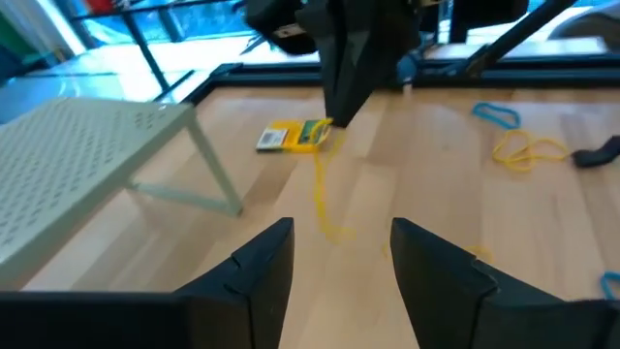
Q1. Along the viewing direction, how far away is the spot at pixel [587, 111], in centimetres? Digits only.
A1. 41.5

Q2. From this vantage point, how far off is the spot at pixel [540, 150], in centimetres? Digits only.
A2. 37.9

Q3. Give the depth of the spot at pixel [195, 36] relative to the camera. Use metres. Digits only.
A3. 3.502

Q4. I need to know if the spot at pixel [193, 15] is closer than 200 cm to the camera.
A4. no

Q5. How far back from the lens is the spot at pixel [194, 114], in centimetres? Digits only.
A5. 30.3

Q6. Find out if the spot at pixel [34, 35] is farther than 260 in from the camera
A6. no

